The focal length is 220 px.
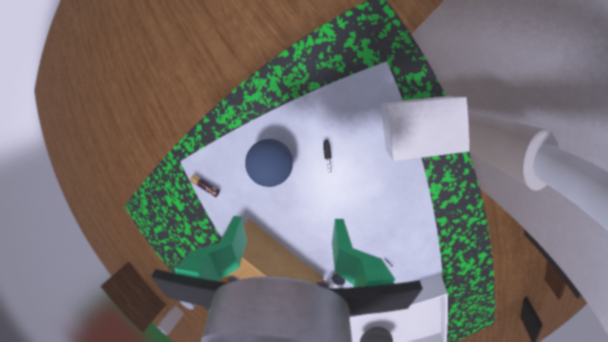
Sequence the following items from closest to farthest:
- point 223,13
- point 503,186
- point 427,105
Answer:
1. point 427,105
2. point 503,186
3. point 223,13

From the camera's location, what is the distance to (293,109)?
26.1cm

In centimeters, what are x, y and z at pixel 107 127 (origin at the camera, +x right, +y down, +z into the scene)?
(-186.0, -41.0, 150.8)

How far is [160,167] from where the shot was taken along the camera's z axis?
0.338m

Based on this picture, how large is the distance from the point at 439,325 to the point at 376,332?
0.152 meters

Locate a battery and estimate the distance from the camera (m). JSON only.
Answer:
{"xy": [205, 185], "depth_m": 0.309}

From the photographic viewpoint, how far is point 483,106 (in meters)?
0.483

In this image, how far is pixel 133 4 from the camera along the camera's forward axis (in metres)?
1.082

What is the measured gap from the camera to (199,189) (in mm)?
330

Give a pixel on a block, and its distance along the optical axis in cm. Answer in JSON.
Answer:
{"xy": [426, 127], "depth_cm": 18.8}

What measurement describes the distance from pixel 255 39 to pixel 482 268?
1315mm

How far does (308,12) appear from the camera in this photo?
0.955 m

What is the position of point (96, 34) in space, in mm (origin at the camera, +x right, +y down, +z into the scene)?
(-2100, -1379, 1235)

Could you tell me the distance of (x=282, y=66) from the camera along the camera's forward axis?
24.7cm

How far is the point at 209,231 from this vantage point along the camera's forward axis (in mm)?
355

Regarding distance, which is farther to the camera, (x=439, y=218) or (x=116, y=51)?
(x=116, y=51)

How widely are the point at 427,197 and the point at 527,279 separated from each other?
2299mm

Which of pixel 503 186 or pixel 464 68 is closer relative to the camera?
pixel 464 68

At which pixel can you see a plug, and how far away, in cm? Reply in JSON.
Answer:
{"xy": [327, 153], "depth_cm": 26.0}

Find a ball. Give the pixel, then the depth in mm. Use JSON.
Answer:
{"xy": [269, 162], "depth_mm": 230}

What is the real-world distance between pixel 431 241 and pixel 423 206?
0.209 ft
